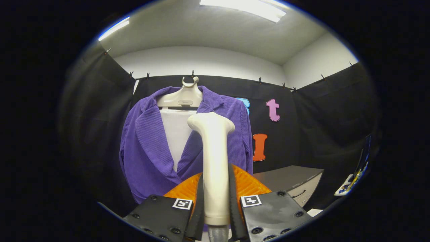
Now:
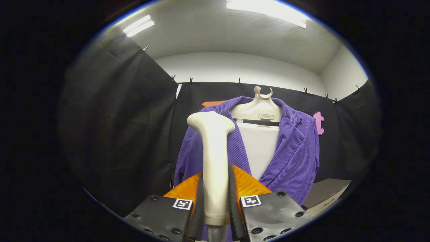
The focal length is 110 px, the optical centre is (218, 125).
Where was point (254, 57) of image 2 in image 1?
[214, 50]
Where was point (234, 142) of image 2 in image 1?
[154, 126]
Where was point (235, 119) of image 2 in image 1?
[161, 107]
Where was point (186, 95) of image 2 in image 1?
[142, 90]
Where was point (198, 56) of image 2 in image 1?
[159, 51]
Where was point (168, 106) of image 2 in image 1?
[126, 102]
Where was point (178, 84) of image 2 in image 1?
[136, 79]
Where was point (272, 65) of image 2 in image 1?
[231, 57]
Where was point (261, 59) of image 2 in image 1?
[221, 51]
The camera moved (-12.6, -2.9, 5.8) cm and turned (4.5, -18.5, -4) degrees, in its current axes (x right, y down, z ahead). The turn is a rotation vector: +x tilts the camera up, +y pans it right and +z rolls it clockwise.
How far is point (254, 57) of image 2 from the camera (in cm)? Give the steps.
Match in image 1: (214, 50)
Lens distortion: too large to triangulate
Estimated depth: about 173.2 cm
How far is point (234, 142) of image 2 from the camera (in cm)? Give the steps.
Match in image 1: (154, 126)
Lens distortion: too large to triangulate
Estimated depth: about 26.4 cm
